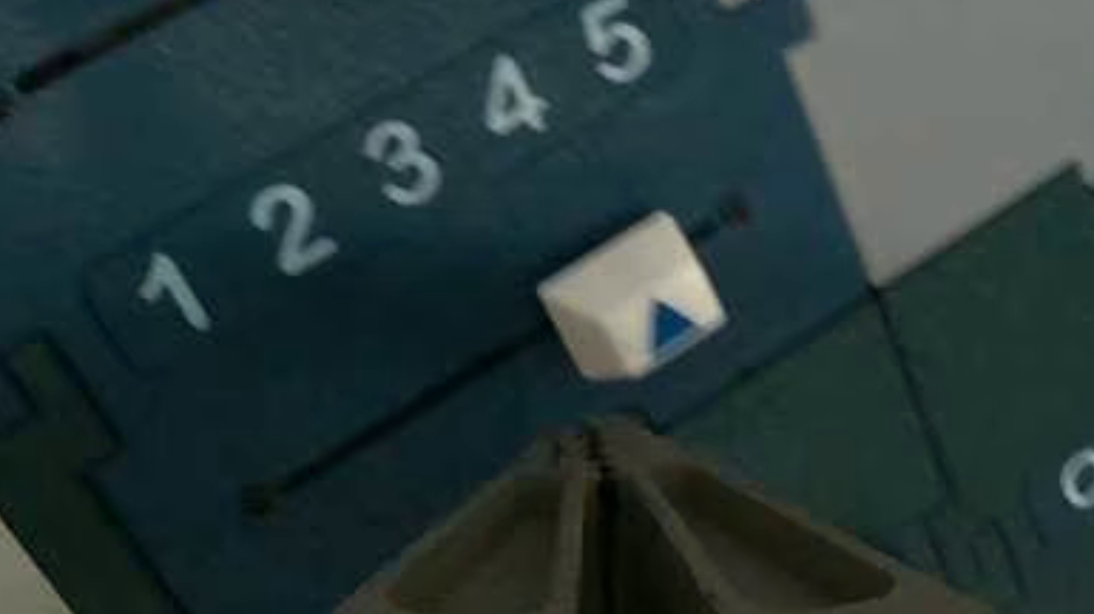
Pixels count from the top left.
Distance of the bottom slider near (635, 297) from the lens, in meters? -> 0.143 m.
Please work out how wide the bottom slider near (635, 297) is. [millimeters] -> 19 mm.
